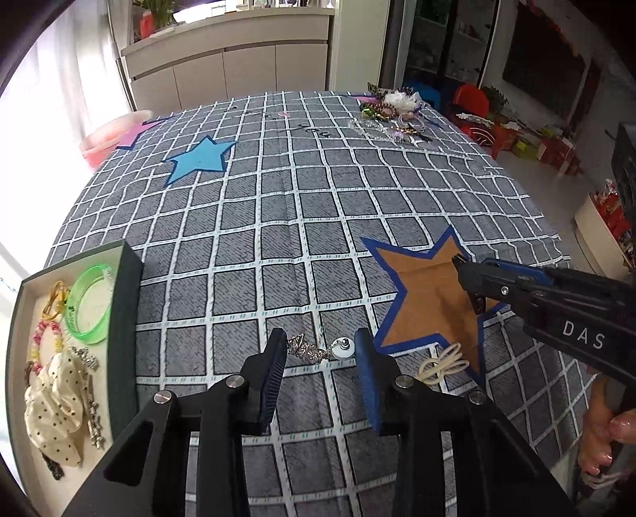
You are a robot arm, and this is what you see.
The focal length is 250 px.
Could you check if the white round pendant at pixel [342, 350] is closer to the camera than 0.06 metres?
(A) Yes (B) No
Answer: (B) No
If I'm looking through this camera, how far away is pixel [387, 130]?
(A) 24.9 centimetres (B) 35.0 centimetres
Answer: (B) 35.0 centimetres
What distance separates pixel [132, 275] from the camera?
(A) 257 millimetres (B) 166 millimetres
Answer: (B) 166 millimetres
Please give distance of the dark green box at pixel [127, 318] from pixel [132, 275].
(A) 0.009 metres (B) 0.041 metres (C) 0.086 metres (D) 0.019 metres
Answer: (B) 0.041 metres
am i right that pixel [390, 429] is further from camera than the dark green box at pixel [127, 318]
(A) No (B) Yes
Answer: (A) No
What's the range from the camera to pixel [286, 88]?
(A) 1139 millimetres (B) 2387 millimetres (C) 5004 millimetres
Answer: (A) 1139 millimetres
